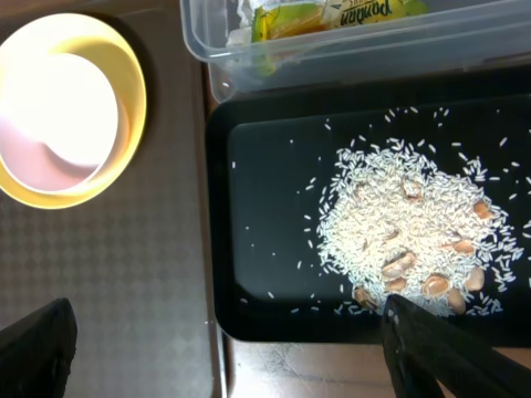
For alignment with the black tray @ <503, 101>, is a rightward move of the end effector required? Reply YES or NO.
YES

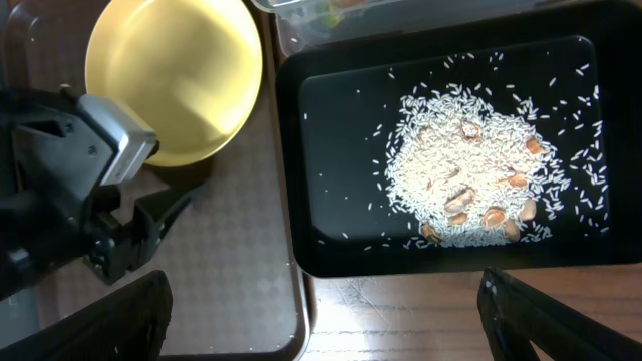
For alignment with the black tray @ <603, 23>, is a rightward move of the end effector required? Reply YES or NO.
YES

